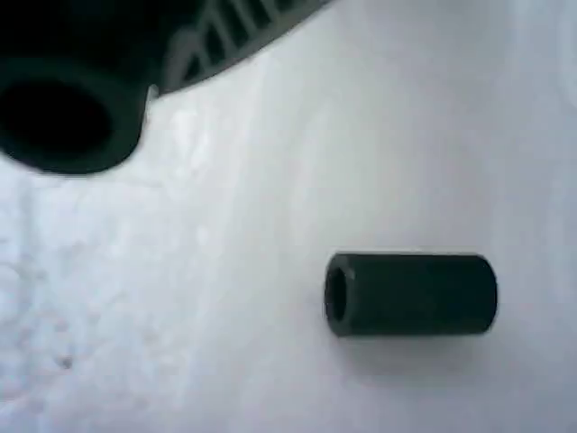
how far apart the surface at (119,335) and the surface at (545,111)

The distance from the surface at (119,335) to the surface at (545,111) is 5.8 in.

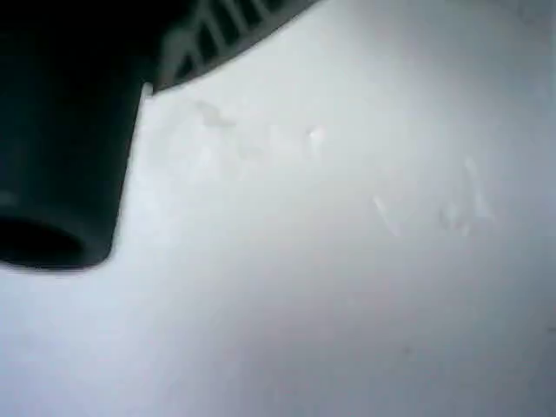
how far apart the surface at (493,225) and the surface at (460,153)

The distance from the surface at (493,225) to the surface at (460,153) is 0.8 in.

